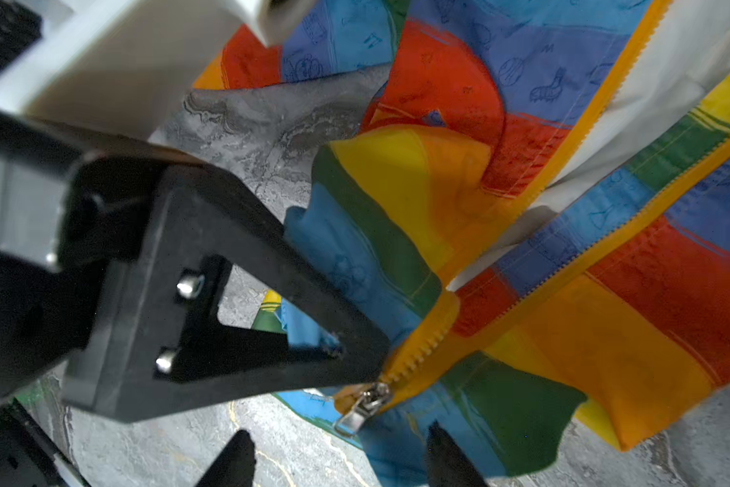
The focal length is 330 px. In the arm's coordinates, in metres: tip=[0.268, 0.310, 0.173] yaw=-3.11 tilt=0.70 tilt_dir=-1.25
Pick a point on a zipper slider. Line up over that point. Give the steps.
Zipper slider: at (377, 394)
Going straight down, the gripper lands at: (352, 423)
Error right in the image ≈ 0.009 m
Error up in the image ≈ 0.011 m
Image right, in the arm's axes = (cos(yaw), sin(yaw)) = (cos(-3.11), sin(-3.11)) = (-1.000, -0.032)
Image up, in the arm's axes = (-sin(yaw), cos(yaw)) = (0.032, -1.000)
Move = error right · image right + error up · image up = 0.009 · (-1.000, -0.032) + 0.011 · (0.032, -1.000) = (-0.009, -0.011) m
Goal = tip + move = (0.268, 0.310) + (-0.009, -0.011) = (0.259, 0.299) m
Length of the move = √((-0.009)² + (-0.011)²) = 0.014 m
Already lined up (within 0.02 m)? 0.014 < 0.02, so yes
